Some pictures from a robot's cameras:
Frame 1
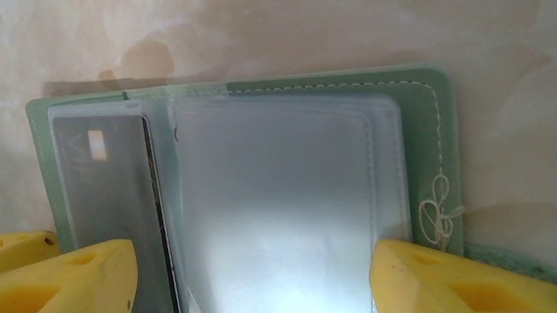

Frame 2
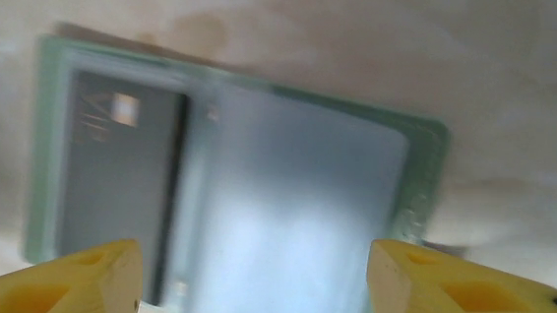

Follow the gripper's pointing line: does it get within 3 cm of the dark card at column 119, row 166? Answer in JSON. {"answer": false}
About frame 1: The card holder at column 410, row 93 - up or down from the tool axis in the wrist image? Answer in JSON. {"answer": "up"}
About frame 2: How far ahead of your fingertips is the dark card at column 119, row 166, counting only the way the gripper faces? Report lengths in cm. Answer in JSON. {"answer_cm": 5.8}
